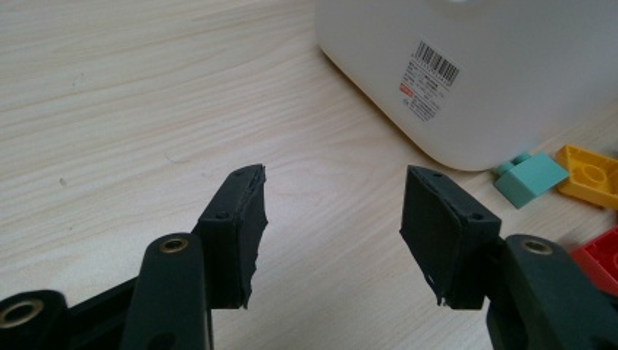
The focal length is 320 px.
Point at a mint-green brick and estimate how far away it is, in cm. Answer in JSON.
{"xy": [531, 177], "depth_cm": 17.2}
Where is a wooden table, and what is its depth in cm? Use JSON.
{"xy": [110, 110], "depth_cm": 19.3}
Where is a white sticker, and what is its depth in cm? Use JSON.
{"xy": [427, 89], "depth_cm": 15.8}
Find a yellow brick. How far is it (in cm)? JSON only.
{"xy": [591, 174], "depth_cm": 18.8}
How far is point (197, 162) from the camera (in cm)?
17.6
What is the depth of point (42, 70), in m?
0.21
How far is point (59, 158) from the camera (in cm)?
17.0
